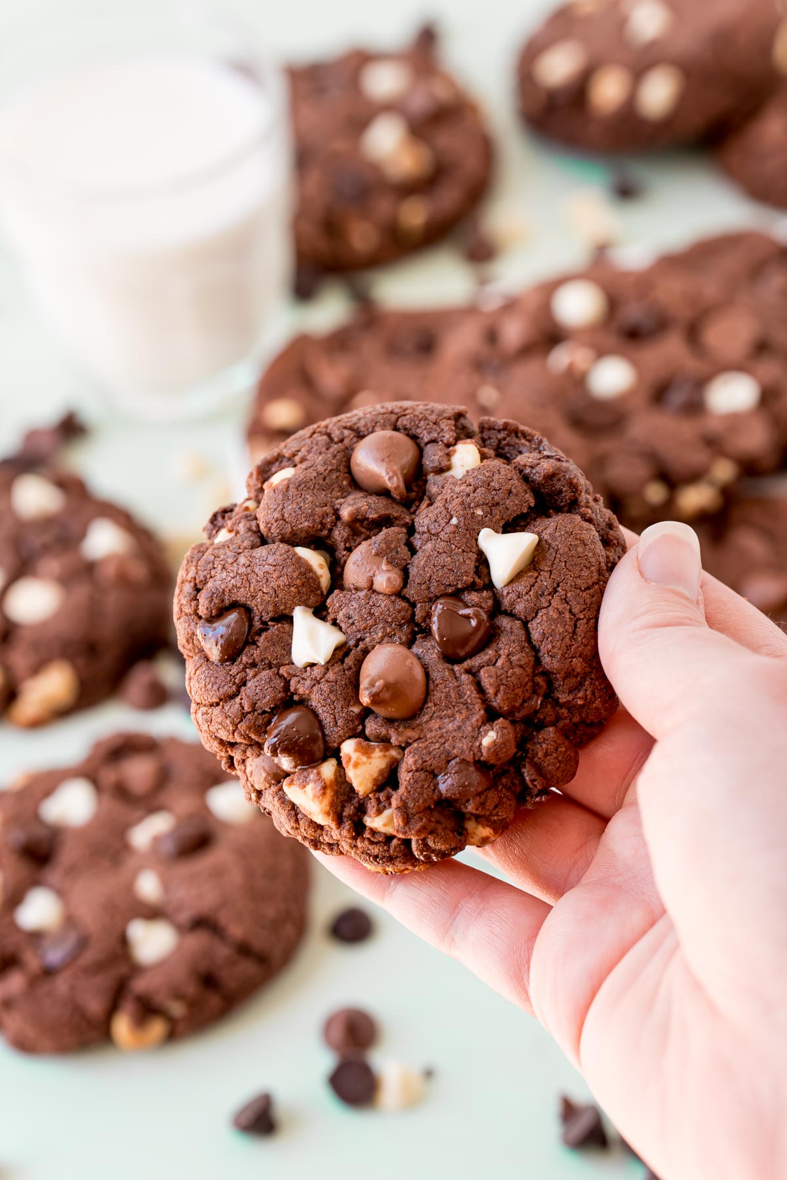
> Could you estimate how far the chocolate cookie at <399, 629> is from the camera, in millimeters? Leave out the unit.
338
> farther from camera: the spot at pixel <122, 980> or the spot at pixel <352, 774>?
spot at pixel <122, 980>
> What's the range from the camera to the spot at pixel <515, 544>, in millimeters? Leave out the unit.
336
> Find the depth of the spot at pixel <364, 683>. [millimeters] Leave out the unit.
330
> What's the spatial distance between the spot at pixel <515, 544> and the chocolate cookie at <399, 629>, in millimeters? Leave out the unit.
29
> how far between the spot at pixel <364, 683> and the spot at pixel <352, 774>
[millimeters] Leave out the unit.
18
